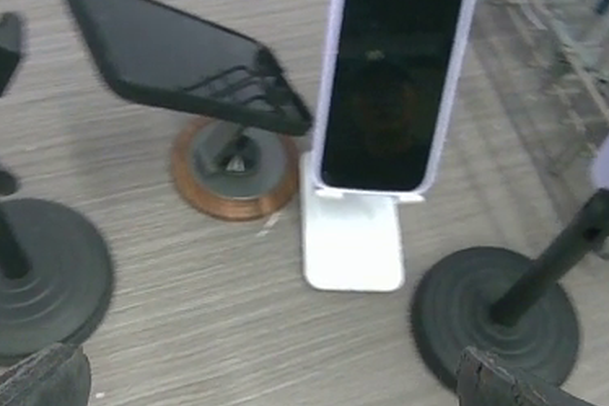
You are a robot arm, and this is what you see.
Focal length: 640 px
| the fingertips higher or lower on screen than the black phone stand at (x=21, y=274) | lower |
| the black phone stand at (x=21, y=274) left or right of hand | left |
